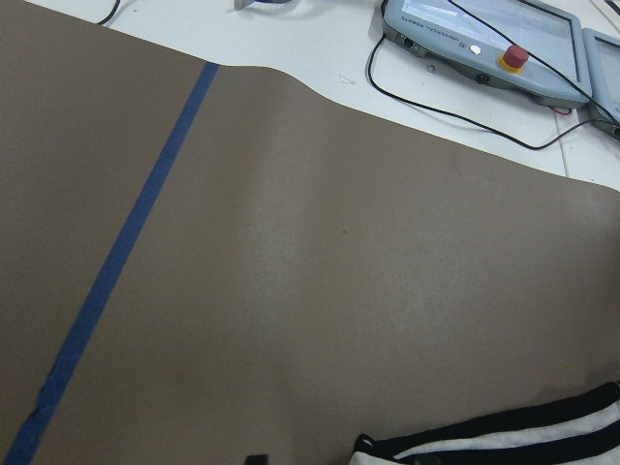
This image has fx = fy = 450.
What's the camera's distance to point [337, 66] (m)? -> 0.553 m
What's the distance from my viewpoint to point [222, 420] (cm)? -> 21.4 cm
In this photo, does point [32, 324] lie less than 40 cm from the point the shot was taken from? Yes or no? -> yes
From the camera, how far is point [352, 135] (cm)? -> 33.9 cm
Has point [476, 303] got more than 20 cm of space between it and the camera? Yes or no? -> yes
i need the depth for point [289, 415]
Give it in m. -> 0.224 m
